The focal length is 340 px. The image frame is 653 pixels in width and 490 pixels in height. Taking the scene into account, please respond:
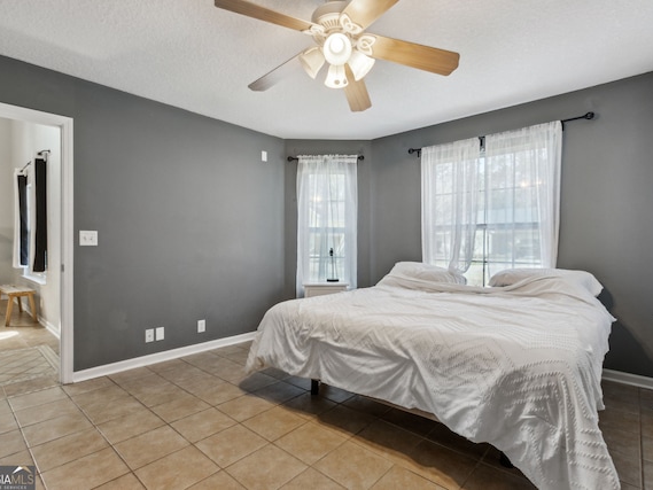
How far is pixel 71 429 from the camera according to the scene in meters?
2.07

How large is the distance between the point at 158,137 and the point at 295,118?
4.57 feet

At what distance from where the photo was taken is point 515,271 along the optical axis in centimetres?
299

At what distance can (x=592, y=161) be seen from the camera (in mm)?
2940

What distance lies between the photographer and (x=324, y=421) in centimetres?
219

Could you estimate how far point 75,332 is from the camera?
2792 millimetres

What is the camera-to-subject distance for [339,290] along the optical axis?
4.08 metres

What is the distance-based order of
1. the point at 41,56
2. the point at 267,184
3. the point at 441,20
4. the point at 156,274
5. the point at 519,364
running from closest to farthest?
the point at 519,364
the point at 441,20
the point at 41,56
the point at 156,274
the point at 267,184

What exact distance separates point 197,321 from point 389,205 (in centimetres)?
264

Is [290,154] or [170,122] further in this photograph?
[290,154]

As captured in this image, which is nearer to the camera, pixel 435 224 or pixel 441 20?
pixel 441 20

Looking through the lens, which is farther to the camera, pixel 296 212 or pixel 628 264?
pixel 296 212

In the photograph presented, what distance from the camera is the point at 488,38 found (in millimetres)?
2214

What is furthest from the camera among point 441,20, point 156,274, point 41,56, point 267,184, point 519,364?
point 267,184

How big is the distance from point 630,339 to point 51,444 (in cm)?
416

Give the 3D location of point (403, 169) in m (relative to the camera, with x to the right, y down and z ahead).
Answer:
(0.95, -0.94, 4.18)

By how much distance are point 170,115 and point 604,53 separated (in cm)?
367

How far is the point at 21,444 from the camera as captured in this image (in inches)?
75.5

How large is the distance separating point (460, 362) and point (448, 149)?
9.10 feet

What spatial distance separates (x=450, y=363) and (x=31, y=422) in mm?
2585

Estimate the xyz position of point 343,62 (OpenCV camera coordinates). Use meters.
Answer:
(0.09, -0.99, 1.82)

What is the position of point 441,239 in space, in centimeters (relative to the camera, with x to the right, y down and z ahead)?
(130, -7, 380)

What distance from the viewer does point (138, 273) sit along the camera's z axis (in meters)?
3.16
